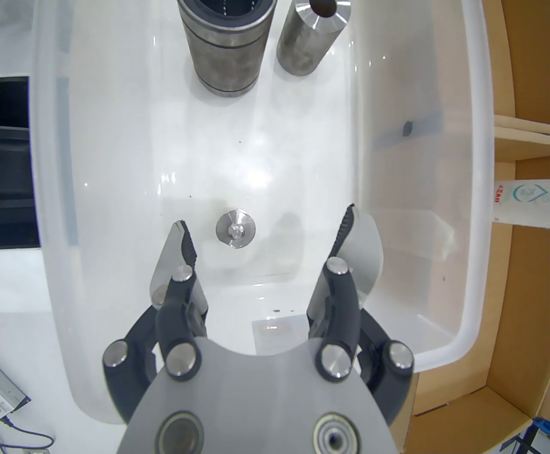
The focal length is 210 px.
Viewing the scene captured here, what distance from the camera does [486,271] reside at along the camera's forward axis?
0.098 m

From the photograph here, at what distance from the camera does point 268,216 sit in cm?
17.7

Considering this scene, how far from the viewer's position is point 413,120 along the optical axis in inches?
4.93

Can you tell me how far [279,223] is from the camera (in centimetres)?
17.9

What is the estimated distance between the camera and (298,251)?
185mm

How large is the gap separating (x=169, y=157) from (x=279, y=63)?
118 millimetres

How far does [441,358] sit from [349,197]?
0.128 meters

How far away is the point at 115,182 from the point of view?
15.1cm

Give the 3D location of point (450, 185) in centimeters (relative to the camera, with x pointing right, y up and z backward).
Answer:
(10.1, 1.8, -10.6)

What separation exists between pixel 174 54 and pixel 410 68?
0.168m

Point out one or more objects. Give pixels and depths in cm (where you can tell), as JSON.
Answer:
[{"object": "white bottle", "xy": [521, 201]}, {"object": "dark ring-shaped bushing", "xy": [226, 43]}, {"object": "silver cylinder", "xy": [311, 37], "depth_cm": 12.5}]

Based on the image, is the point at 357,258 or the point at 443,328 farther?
the point at 443,328

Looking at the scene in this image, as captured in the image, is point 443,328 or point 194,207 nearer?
point 443,328

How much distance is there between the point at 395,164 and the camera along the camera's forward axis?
0.467 ft

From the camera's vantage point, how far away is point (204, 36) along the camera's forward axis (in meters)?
0.100

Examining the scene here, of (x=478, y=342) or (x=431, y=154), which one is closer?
(x=431, y=154)

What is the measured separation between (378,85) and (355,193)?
0.086 meters

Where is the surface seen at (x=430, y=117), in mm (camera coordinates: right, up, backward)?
(96, 59, -114)
